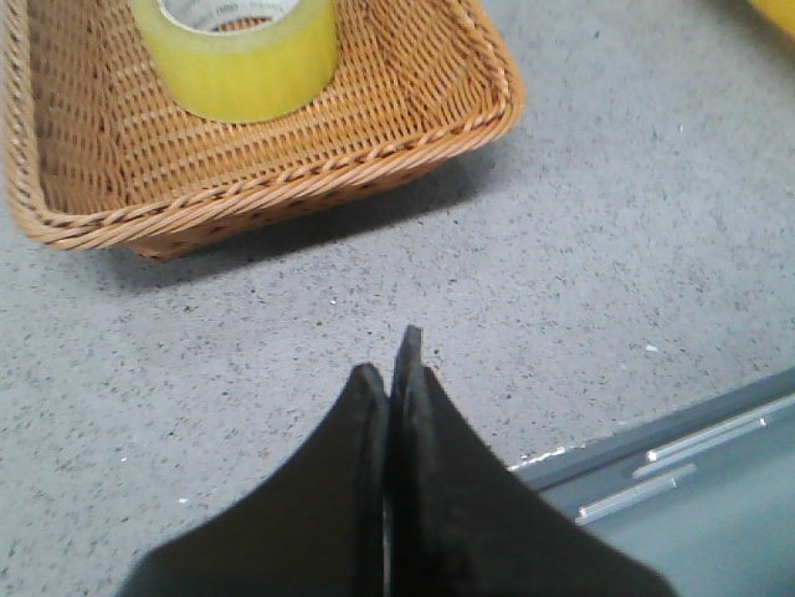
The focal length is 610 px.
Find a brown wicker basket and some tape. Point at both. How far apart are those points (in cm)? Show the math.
Brown wicker basket: at (112, 167), depth ≈ 34.1 cm
Tape: at (255, 74), depth ≈ 33.3 cm
Gap in the image plane ≈ 9.5 cm
Depth gap = 34.1 − 33.3 = 0.8 cm
Straight-line distance = √(gap in the image plane² + depth gap²) = √(9.5² + 0.8²) = 9.5 cm
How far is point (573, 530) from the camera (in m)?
0.068
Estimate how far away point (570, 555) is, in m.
0.061
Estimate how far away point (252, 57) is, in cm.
32.4
